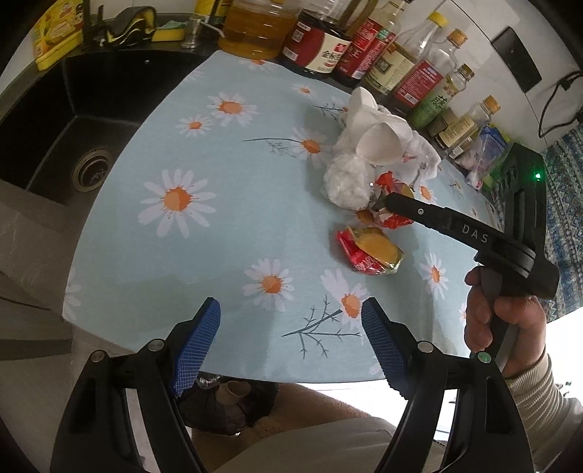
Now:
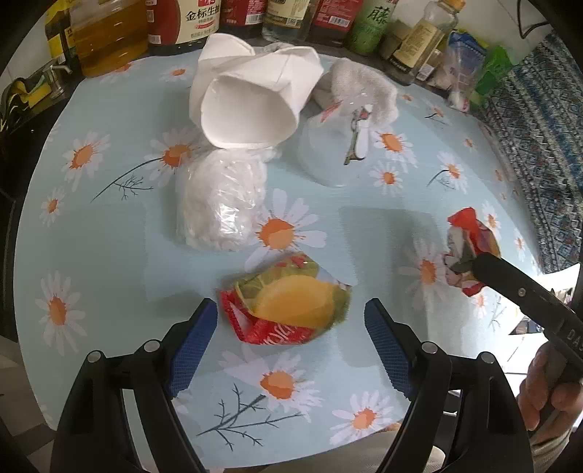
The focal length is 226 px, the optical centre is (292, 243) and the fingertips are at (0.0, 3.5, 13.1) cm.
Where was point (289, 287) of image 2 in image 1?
[376, 239]
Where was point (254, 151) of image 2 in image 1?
[369, 166]
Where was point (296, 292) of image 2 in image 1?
[380, 242]
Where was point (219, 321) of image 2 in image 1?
[328, 249]
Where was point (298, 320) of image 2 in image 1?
[380, 257]
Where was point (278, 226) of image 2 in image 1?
[366, 212]
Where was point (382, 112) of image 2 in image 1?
[429, 170]
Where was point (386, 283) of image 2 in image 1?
[414, 268]
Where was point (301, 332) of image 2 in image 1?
[378, 265]
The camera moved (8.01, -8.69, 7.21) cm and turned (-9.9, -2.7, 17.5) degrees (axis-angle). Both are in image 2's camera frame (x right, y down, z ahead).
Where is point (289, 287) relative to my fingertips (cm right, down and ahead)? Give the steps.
In image 1: (376, 239)
Lens distortion: small
Without the rotation = (376, 239) rotated by (9.9, 2.7, -17.5) degrees = (379, 171)
Shift in y = 171 - 287 = -116 px
Pixels from centre = 171 - 243 = -72 px
Depth = (focal length · move down - pixels from centre · move ahead) / shift = (226 · (-8.69) - (-72) · 7.21) / (-116) = (-1963.94 - (-519.12)) / (-116) = -1444.82 / (-116) = 12.5 cm
Right of the camera = (x - centre x) · depth / focal length = (289 - 292) · 12.5 / 226 = -0.2 cm
Down from the camera = (y - centre y) · depth / focal length = (287 - 243) · 12.5 / 226 = 2.4 cm
From the fingertips = (right, down, depth) - fingertips = (-0.2, 2.4, 12.5) - (0.0, 3.5, 13.1) = (-0.2, -1.1, -0.6) cm
Between the fingers? maybe
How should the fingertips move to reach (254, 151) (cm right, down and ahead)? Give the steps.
In image 1: (369, 166)
Lens distortion: too large to triangulate
Estimated depth ≈ 12.5 cm
Right of the camera ≈ -2.2 cm
Down from the camera ≈ -5.4 cm
From the fingertips = (right, down, depth) - fingertips = (-2.2, -5.4, 12.5) - (0.0, 3.5, 13.1) = (-2.2, -8.9, -0.6) cm
Between the fingers? no
